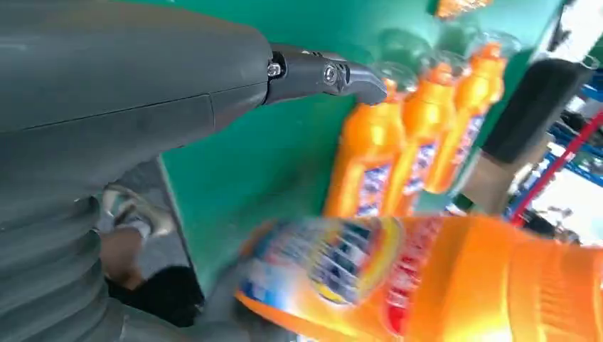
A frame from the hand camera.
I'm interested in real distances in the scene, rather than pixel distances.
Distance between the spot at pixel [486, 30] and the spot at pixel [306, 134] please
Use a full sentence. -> Taking depth into account, the spot at pixel [486, 30] and the spot at pixel [306, 134] are 0.394 metres apart.
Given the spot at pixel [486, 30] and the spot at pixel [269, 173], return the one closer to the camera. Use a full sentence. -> Checking the spot at pixel [486, 30] against the spot at pixel [269, 173], the one with less depth is the spot at pixel [269, 173].
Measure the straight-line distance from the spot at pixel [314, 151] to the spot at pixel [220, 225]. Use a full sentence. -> In the real scene, the spot at pixel [314, 151] and the spot at pixel [220, 225] are separated by 0.162 metres, point to point.
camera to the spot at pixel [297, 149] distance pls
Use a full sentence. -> In camera coordinates, the spot at pixel [297, 149] has a depth of 0.405 metres.
